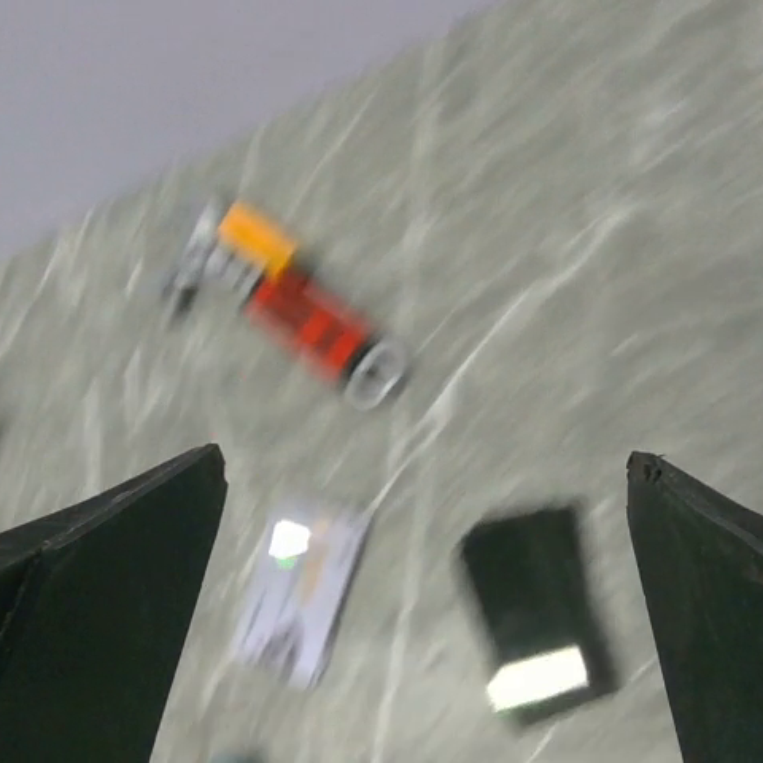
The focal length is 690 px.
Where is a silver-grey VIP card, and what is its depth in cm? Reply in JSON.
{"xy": [313, 533], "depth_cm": 38.8}
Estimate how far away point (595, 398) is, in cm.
34.9
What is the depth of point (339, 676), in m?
0.36
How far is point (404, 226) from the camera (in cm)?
43.7
